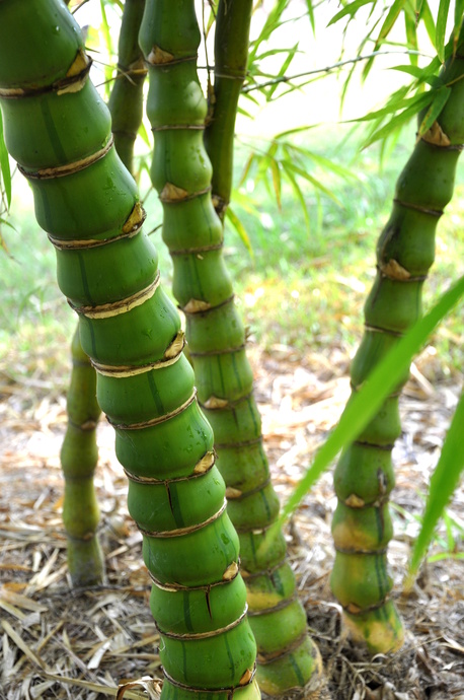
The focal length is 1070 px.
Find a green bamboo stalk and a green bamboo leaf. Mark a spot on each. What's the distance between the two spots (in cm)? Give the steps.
Green bamboo stalk: pixel (81, 472), depth ≈ 133.5 cm
Green bamboo leaf: pixel (297, 194), depth ≈ 131.6 cm
Difference across the image ≈ 43.6 cm
Depth difference = 133.5 - 131.6 = 1.9 cm
Straight-line distance = sqrt(difference across the image^2 + depth difference^2) = sqrt(43.6^2 + 1.9^2) = 43.6 cm
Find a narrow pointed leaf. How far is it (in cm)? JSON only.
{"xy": [240, 229], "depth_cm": 128.6}
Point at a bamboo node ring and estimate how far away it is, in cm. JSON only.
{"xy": [69, 165], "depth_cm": 84.0}
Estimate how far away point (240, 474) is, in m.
1.14
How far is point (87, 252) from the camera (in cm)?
86.7
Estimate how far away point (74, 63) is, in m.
0.82
